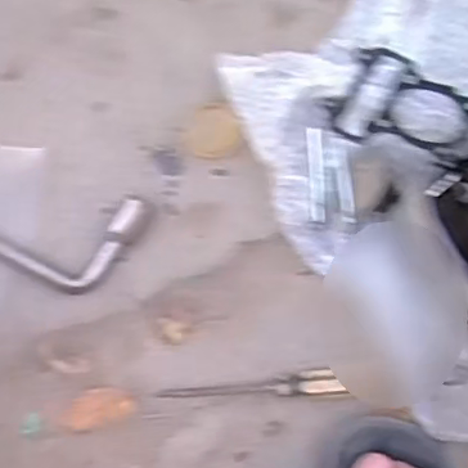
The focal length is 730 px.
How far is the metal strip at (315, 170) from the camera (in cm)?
53.9
